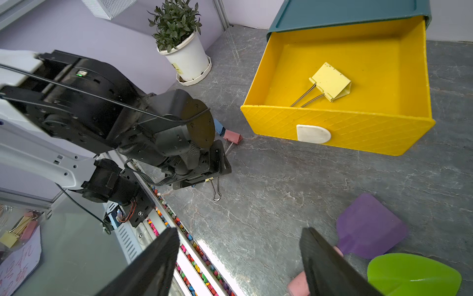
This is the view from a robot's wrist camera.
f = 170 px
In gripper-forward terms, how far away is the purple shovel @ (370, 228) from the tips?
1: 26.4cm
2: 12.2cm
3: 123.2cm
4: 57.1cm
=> 2
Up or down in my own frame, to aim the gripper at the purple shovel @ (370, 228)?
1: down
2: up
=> 1
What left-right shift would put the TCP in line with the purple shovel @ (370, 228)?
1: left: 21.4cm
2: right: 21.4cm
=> 2
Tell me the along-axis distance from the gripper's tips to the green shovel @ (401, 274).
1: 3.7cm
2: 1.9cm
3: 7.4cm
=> 3
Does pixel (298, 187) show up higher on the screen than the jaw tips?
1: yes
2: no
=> 1
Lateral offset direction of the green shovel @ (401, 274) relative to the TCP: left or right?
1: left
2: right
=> 2
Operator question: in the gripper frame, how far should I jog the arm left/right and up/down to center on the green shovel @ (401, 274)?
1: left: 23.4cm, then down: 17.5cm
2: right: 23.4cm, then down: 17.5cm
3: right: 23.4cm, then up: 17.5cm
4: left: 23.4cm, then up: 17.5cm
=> 2
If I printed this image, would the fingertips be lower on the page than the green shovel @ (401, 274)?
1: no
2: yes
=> 1
